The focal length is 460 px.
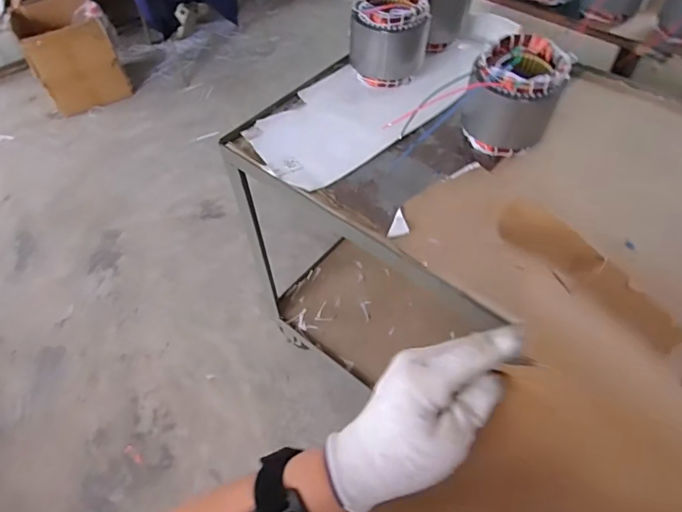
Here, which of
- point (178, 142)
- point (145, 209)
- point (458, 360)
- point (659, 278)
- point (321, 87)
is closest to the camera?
point (458, 360)

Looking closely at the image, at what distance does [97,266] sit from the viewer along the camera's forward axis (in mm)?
1812

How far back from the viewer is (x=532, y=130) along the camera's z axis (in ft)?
2.706

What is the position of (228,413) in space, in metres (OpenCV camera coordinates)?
(-0.321, 0.446, 1.314)

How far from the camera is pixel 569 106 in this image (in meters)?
0.853

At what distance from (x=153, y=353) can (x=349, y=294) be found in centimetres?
73.1

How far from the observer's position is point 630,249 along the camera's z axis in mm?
739

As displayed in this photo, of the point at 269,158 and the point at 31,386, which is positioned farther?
the point at 31,386

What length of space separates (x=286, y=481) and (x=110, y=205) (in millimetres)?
2061

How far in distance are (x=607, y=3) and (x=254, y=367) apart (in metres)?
1.502

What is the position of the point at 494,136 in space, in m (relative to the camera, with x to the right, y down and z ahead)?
(0.284, -0.223, 0.850)

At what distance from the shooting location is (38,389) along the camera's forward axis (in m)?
1.545

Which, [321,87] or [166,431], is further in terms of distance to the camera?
[166,431]

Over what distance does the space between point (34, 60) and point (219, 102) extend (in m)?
0.898

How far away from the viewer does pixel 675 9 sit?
1.138m

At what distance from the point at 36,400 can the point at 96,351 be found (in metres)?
0.229

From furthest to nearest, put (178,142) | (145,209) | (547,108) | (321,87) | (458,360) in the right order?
(178,142) > (145,209) > (321,87) > (547,108) > (458,360)

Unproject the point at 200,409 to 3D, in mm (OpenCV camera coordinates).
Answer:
(-403, 438, 1323)

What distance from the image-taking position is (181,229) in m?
1.907

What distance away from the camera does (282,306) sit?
1.419m

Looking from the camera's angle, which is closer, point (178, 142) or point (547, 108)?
point (547, 108)

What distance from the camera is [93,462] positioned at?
1.380 meters

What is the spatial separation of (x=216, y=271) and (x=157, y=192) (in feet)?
1.986
